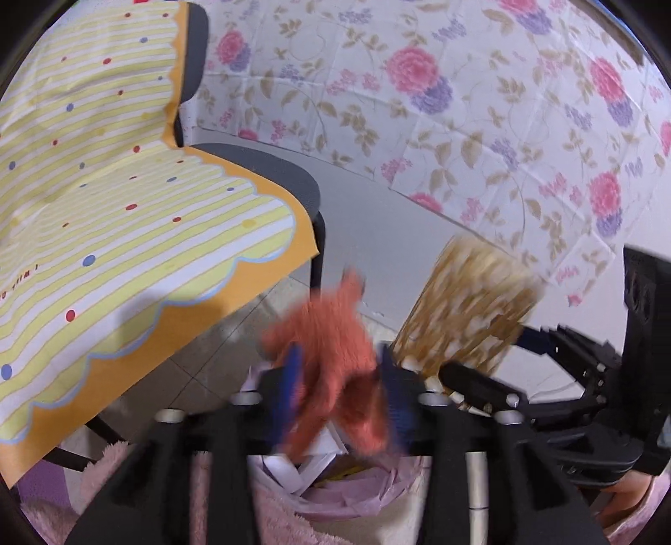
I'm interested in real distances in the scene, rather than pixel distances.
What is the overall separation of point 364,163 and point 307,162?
148 millimetres

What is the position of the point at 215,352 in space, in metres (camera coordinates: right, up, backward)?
(-0.315, -0.172, -0.601)

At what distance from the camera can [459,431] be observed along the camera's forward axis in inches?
2.41

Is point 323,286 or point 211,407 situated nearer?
point 211,407

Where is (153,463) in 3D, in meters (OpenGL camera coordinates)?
(-0.050, -0.049, -0.044)

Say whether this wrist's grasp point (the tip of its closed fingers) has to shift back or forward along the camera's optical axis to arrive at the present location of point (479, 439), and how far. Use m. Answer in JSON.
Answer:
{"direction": "back", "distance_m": 0.069}

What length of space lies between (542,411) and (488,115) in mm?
512

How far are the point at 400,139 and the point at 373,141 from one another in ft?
0.190

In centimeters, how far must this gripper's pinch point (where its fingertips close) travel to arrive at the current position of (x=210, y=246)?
14.8

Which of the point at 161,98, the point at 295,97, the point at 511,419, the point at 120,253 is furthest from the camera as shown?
the point at 295,97

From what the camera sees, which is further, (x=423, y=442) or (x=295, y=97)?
(x=295, y=97)

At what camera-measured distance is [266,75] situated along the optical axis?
463mm

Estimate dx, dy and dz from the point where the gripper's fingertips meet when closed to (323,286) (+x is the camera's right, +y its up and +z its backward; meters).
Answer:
(-0.044, 0.031, -0.680)

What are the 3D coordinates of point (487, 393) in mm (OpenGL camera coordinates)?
(75, -54, -106)

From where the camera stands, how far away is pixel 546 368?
60.7 cm

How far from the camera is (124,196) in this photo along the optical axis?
228 mm

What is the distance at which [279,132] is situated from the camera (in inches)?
21.80

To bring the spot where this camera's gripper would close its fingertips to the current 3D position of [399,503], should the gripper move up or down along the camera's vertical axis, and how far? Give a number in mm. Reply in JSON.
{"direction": "down", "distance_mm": 252}

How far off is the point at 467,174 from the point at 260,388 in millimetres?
534

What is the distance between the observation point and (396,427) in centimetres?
7.1

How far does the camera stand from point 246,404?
0.076 meters

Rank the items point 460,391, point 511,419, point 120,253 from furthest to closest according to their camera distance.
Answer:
point 120,253 > point 460,391 > point 511,419

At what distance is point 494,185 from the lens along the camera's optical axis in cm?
43.4

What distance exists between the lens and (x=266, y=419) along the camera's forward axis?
74 mm

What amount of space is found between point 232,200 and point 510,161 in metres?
0.503

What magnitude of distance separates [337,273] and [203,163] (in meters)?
0.502
